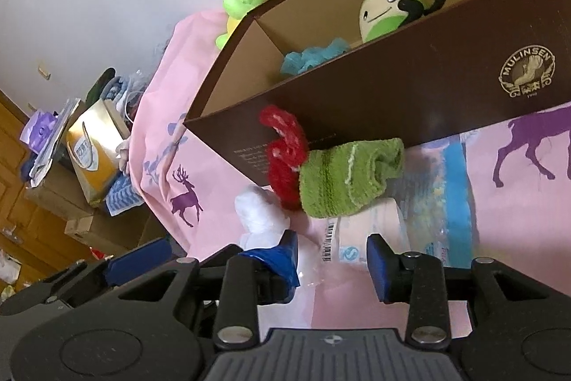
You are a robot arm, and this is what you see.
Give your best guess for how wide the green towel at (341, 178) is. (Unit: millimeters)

~43 mm.

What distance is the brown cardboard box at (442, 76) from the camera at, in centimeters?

~18.6 cm.

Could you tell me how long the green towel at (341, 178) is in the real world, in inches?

~2.7 in.

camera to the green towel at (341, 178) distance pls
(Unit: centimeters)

~20.6 cm.

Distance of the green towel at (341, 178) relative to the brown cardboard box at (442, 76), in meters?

~0.088 m.

